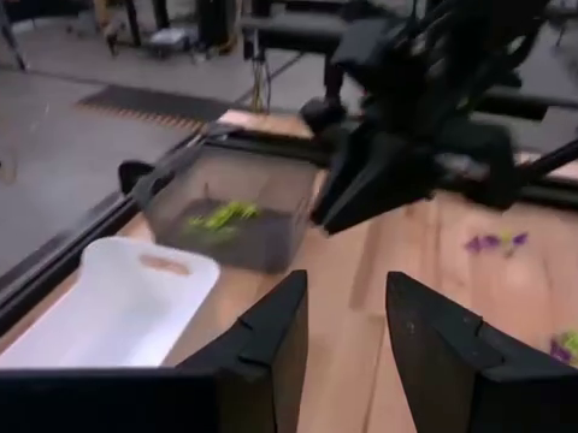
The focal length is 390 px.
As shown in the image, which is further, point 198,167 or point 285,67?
point 285,67

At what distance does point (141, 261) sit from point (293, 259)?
17.2 centimetres

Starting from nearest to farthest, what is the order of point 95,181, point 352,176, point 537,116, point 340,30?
point 352,176
point 537,116
point 340,30
point 95,181

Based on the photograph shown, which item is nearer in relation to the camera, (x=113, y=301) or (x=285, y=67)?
(x=113, y=301)

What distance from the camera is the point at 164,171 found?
51.5 centimetres

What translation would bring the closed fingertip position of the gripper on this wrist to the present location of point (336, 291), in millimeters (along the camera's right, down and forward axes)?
(37, 64, 327)

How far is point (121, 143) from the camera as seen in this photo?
2591 mm

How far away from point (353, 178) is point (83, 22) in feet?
20.277

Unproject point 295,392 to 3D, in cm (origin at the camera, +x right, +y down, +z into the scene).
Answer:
(0.1, 3.6, 7.9)

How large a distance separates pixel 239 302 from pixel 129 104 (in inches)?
122.49

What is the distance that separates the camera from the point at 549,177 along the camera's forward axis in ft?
1.946

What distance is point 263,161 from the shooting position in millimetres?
598

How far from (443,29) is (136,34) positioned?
15.032 feet

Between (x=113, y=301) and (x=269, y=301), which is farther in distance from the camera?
(x=113, y=301)

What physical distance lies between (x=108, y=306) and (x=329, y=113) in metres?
0.287

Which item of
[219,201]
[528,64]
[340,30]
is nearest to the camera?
[219,201]

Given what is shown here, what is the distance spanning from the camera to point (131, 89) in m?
3.368

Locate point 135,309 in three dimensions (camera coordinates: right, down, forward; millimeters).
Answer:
(-157, 96, 410)

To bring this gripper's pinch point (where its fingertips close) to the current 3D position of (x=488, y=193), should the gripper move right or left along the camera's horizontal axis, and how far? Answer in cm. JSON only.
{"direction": "right", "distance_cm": 10.8}

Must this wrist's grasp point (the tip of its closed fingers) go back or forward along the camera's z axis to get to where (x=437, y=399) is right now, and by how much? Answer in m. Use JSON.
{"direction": "back", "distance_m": 0.038}

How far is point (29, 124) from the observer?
2833 mm

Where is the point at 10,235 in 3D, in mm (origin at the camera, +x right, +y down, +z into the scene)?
(-1284, 86, 1866)

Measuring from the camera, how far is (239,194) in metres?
0.585

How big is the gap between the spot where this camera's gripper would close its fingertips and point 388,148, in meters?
0.167

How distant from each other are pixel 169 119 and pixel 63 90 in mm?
1152

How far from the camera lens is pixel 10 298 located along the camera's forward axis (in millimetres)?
409

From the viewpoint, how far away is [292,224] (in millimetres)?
436
